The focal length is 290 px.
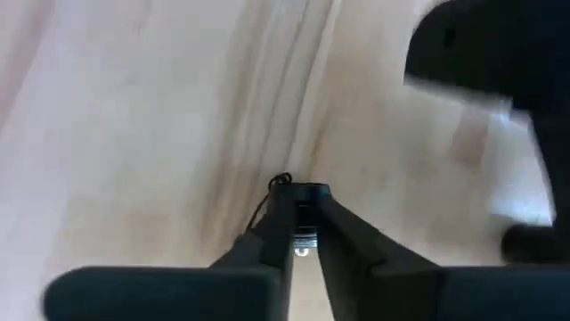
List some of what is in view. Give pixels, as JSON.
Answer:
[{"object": "small black round cap", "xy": [304, 193]}, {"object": "cord", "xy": [270, 193]}]

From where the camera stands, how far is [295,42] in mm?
135

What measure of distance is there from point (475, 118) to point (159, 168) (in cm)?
15.6

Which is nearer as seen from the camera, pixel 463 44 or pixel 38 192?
pixel 463 44

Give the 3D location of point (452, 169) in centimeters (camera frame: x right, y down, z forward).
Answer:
(8.5, 0.4, 14.6)

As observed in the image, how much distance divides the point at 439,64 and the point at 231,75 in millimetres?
85

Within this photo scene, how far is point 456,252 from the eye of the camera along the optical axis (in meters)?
0.144

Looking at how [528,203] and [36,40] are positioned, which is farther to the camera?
[528,203]

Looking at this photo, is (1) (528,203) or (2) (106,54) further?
(1) (528,203)

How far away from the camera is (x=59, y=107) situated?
122 millimetres

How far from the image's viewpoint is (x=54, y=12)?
0.121 metres

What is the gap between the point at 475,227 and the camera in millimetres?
147

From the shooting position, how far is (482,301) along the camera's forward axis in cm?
3.8

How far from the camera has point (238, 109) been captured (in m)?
0.131

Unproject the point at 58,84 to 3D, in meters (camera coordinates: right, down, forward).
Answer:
(-0.096, -0.033, 0.122)

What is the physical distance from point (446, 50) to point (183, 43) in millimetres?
105

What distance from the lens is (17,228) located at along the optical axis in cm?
11.7

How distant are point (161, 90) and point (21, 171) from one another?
65 mm
